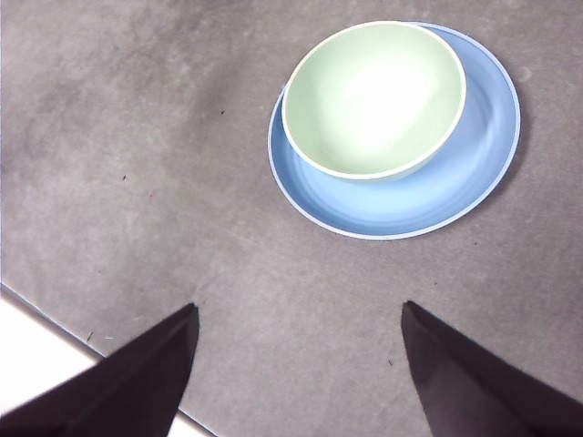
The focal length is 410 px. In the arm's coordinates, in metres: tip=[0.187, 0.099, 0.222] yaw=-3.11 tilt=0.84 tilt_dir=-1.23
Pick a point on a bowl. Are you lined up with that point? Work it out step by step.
Bowl: pixel (374, 95)
Spot straight below the gripper: (388, 367)
Error right in the picture ≈ 0.009 m (as if seen from straight overhead; perspective puts the point's pixel left of the landing spot)
Error up in the picture ≈ 0.235 m
Picture right, in the arm's axes = (cos(yaw), sin(yaw)) = (cos(-3.11), sin(-3.11)) = (-1.000, -0.032)
Picture up, in the arm's axes = (-sin(yaw), cos(yaw)) = (0.032, -1.000)
Move = error right · picture right + error up · picture up = 0.009 · (-1.000, -0.032) + 0.235 · (0.032, -1.000) = (-0.001, -0.235) m
Goal = tip + move = (0.187, 0.099) + (-0.001, -0.235) = (0.186, -0.136) m
Length of the move = √((-0.001)² + (-0.235)²) = 0.235 m
Lined up (within 0.02 m)? 0.235 ≥ 0.02, so no
